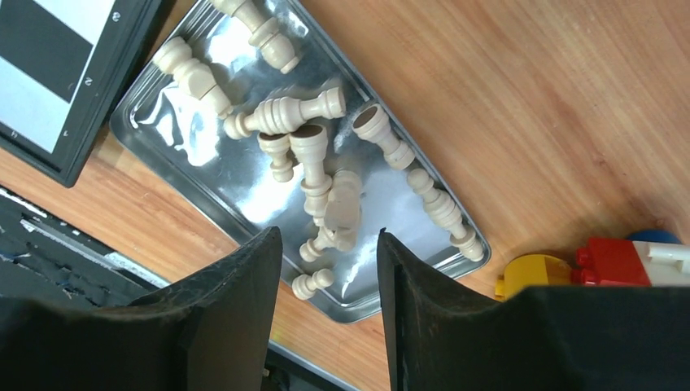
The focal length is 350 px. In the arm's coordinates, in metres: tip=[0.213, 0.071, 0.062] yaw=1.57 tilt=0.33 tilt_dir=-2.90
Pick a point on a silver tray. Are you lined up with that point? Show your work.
Silver tray: at (168, 129)
Spot straight below the gripper: (335, 192)
Error right in the image ≈ -0.091 m
Error up in the image ≈ 0.025 m
Image right, in the arm's axes = (cos(yaw), sin(yaw)) = (cos(1.57), sin(1.57)) = (0.001, 1.000)
Image up, in the arm's axes = (-sin(yaw), cos(yaw)) = (-1.000, 0.001)
Move = error right × image right + error up × image up = -0.091 × (0.001, 1.000) + 0.025 × (-1.000, 0.001) = (-0.025, -0.091) m
Goal = tip + move = (0.213, 0.071) + (-0.025, -0.091) = (0.188, -0.020) m
Length of the move = √((-0.025)² + (-0.091)²) = 0.094 m
Lined up (within 0.02 m)? 0.094 ≥ 0.02, so no
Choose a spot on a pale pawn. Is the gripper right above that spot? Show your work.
Pale pawn: at (307, 283)
Spot straight below the gripper: (335, 192)
Error right in the image ≈ -0.020 m
Error up in the image ≈ -0.072 m
Image right, in the arm's axes = (cos(yaw), sin(yaw)) = (cos(1.57), sin(1.57)) = (0.001, 1.000)
Image up, in the arm's axes = (-sin(yaw), cos(yaw)) = (-1.000, 0.001)
Move = error right × image right + error up × image up = -0.020 × (0.001, 1.000) + (-0.072) × (-1.000, 0.001) = (0.072, -0.020) m
Goal = tip + move = (0.213, 0.071) + (0.072, -0.020) = (0.285, 0.051) m
Length of the move = √(0.072² + (-0.020)²) = 0.075 m
Lined up (within 0.02 m)? 0.075 ≥ 0.02, so no
